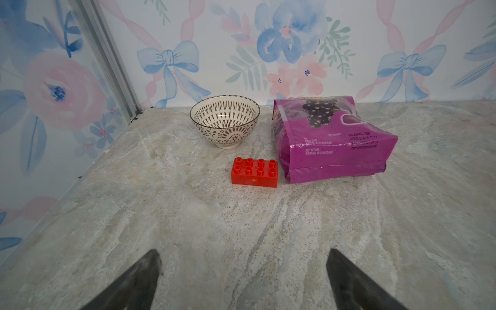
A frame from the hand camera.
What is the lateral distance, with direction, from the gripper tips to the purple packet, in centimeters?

10 right

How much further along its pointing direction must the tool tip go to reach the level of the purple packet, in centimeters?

13

